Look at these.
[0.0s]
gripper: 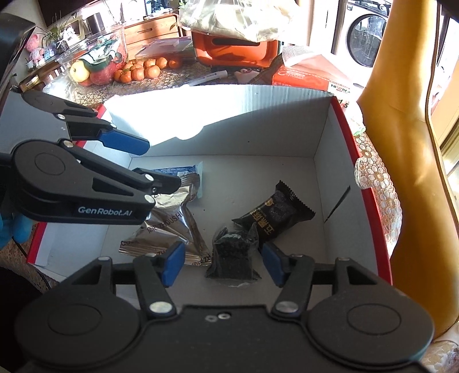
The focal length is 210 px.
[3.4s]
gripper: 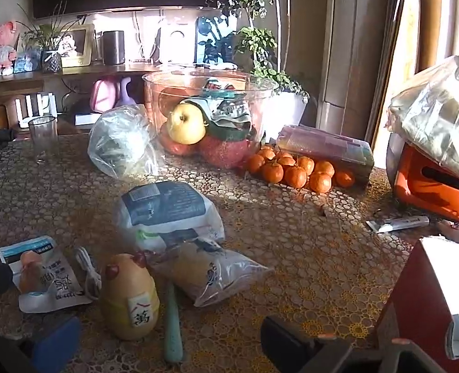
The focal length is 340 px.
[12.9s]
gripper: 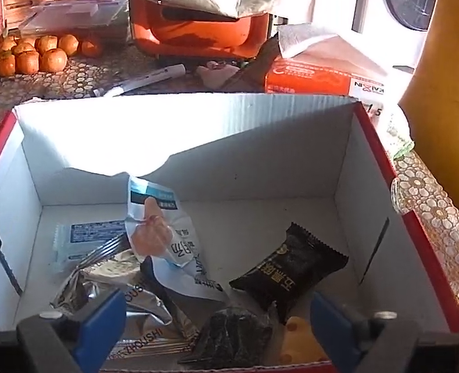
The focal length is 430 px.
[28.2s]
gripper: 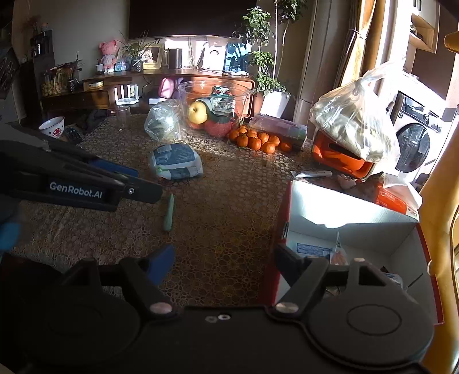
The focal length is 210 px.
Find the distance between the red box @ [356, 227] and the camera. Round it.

34 cm

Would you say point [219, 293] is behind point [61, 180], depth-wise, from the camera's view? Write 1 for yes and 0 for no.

1

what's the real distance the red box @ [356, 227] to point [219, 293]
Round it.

27 cm

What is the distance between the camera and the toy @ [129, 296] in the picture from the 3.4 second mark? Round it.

23 cm

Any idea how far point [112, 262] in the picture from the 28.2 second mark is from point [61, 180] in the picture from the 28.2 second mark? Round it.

26 cm

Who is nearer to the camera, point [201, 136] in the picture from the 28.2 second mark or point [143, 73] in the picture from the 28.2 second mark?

point [201, 136] in the picture from the 28.2 second mark

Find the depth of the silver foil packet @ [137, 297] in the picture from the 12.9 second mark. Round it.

28 cm

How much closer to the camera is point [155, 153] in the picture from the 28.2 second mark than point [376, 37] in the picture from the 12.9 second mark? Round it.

121 cm

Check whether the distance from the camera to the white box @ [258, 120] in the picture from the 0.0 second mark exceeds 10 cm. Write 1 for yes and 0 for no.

1

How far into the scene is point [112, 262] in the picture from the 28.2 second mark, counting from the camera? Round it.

30 cm

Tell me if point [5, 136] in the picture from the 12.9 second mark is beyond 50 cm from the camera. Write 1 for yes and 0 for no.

0

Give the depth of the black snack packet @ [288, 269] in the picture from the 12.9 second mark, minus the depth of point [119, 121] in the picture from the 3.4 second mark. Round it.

-24 cm

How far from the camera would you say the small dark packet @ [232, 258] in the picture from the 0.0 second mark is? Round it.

20 cm

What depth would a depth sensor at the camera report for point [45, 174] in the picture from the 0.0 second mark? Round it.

7 cm

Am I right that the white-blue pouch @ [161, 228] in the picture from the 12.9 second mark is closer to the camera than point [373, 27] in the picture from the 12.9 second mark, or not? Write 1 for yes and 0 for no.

1

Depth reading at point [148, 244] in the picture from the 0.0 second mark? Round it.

21 cm

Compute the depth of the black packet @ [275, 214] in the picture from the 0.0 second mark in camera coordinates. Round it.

21 cm

